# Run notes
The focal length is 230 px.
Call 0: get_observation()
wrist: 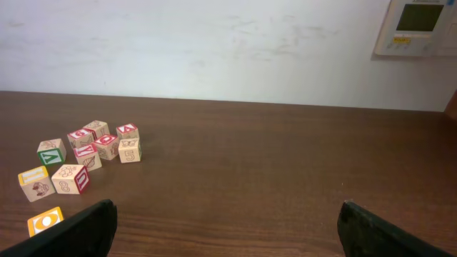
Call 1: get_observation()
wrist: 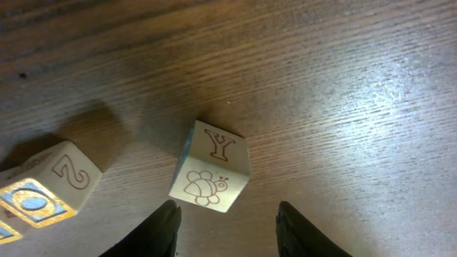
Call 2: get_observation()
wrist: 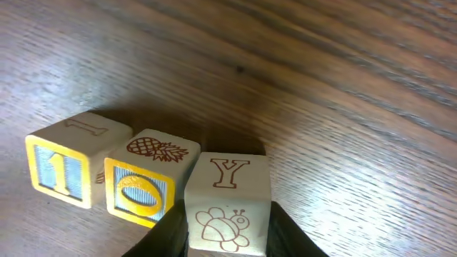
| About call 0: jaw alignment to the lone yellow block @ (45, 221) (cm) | left 20 and down 13 |
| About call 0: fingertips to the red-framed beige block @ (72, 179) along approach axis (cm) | 18 |
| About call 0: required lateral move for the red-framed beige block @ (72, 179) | left |
